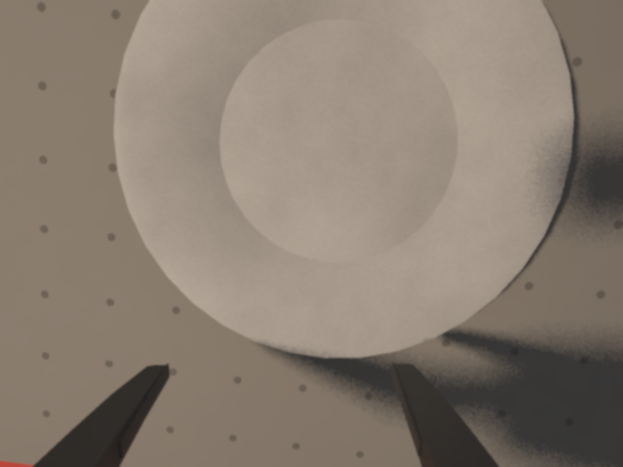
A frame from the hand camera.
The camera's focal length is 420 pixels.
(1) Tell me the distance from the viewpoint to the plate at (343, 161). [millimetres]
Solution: 151 mm
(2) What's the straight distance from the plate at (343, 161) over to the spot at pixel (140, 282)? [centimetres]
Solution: 9.3 cm
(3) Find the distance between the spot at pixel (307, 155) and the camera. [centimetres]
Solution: 15.1 cm
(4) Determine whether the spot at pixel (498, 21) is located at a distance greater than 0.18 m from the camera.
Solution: no
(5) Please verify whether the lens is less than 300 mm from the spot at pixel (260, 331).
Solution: yes
